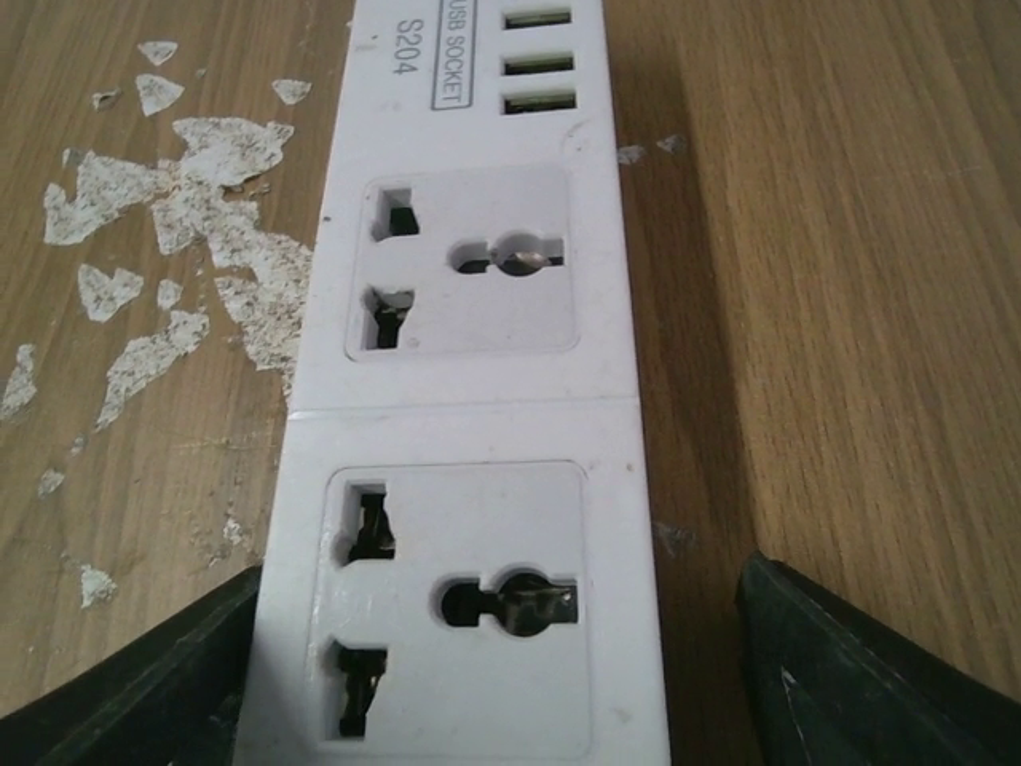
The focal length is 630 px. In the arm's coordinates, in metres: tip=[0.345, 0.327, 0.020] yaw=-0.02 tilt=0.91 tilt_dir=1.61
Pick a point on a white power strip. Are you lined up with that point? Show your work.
White power strip: pixel (463, 367)
Going straight down, the gripper lands at: (516, 599)
Error right in the picture ≈ -0.006 m
Error up in the picture ≈ 0.028 m
Picture right, in the arm's axes = (cos(yaw), sin(yaw)) = (cos(-0.02), sin(-0.02)) = (1.000, -0.020)
Picture up, in the arm's axes = (-sin(yaw), cos(yaw)) = (0.020, 1.000)
Move = error right × picture right + error up × picture up = -0.006 × (1.000, -0.020) + 0.028 × (0.020, 1.000) = (-0.005, 0.028) m
Target = tip + move = (0.345, 0.327) + (-0.005, 0.028) = (0.340, 0.355) m
Distance to move = √((-0.005)² + 0.028²) = 0.028 m
Lined up (within 0.02 m)? 0.028 ≥ 0.02, so no
